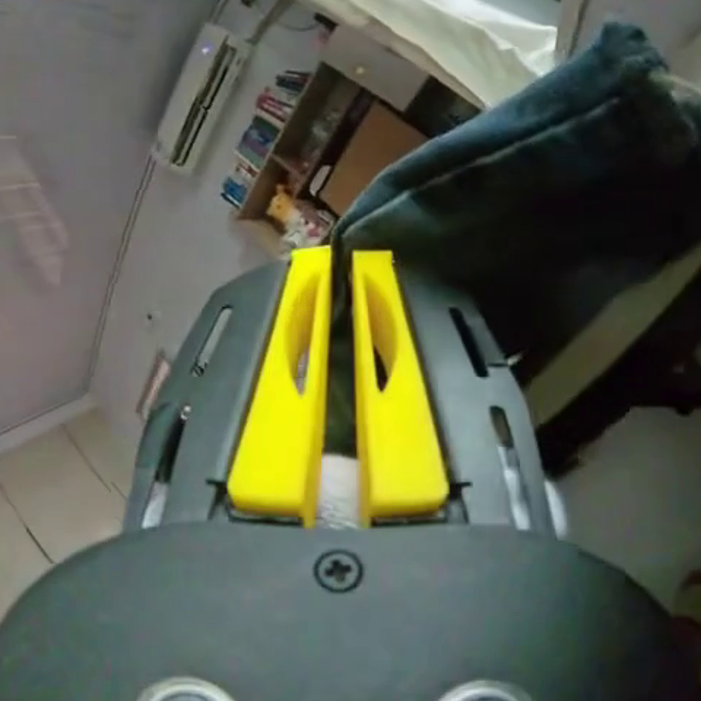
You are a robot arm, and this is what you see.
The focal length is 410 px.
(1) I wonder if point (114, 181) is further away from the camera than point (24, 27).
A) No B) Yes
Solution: B
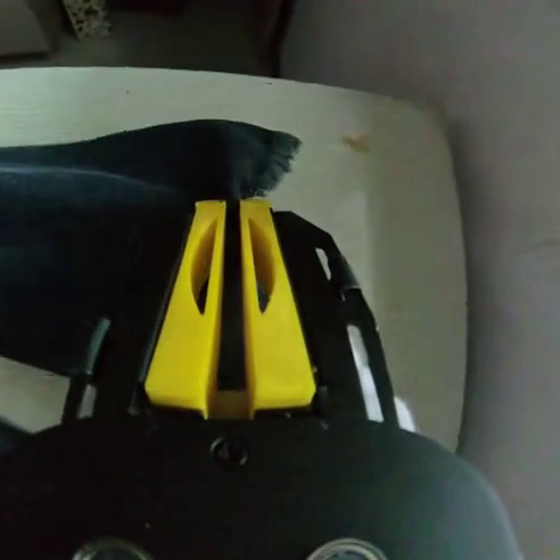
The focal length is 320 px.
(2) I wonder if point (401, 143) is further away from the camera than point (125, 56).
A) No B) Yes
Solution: A
